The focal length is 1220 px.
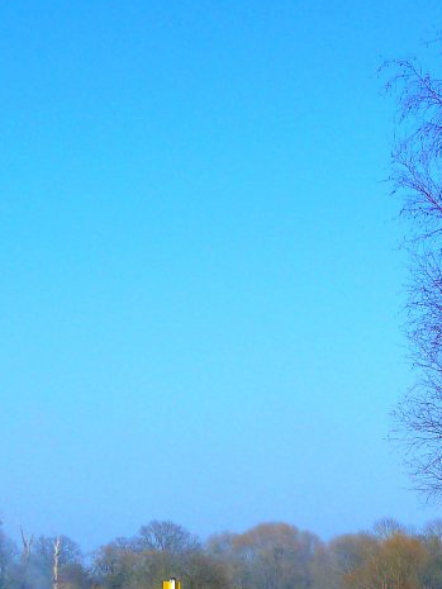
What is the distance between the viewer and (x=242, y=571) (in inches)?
2963

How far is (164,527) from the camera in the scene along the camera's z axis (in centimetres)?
7890

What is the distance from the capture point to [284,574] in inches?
3045

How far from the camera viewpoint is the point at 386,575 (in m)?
57.3

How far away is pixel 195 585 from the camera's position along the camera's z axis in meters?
59.8

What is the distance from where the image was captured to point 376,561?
196 ft

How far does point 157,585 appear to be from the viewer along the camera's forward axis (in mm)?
63189
